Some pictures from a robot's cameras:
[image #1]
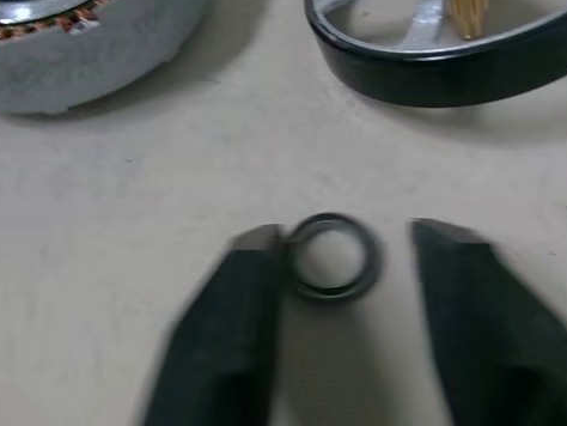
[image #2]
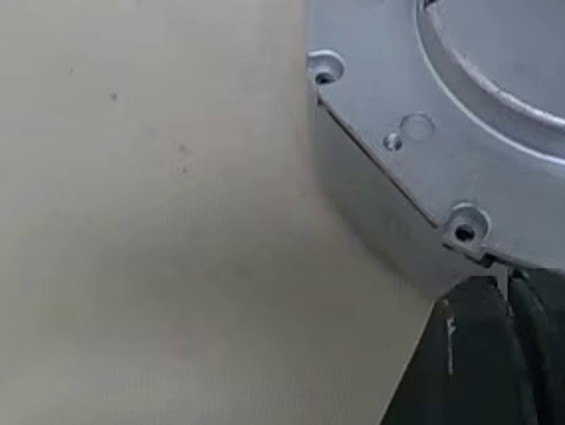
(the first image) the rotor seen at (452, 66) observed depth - 3.6 in.
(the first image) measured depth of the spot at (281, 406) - 3.8 in.
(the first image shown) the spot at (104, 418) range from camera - 4.0 in.
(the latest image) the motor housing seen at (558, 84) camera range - 4.3 in.
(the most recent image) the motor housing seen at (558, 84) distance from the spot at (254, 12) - 2.7 in.
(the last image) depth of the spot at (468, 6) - 4.6 in.
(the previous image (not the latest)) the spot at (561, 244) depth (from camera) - 4.0 in.
